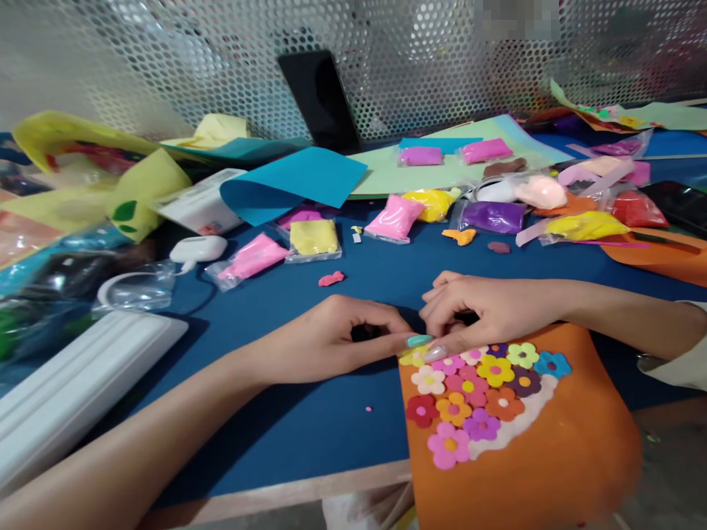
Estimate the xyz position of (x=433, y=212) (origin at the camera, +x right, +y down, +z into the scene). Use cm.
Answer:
(9.5, -8.4, 26.6)

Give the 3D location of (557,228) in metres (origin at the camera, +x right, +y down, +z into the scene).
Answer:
(0.212, -0.051, 0.202)

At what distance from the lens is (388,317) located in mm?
166

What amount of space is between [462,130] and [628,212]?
13.21 inches

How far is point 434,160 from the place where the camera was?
34.6 centimetres

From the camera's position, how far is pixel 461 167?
1.070 feet

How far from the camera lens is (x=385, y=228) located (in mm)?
267

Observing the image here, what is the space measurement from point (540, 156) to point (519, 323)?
33.7cm

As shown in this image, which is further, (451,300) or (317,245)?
(317,245)

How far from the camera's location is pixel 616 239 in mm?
190

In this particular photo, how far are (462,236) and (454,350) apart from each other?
16.0 cm

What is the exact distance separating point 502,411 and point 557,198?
27.0cm

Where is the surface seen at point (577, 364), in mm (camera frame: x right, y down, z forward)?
(159, 96, 134)

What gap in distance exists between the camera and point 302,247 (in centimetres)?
29.0

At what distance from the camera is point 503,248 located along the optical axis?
219 millimetres

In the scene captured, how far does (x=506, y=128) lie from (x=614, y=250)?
1.123 ft

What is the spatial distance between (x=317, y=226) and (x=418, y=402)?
25.7 centimetres

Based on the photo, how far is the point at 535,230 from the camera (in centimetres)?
21.9

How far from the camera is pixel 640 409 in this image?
0.11 metres
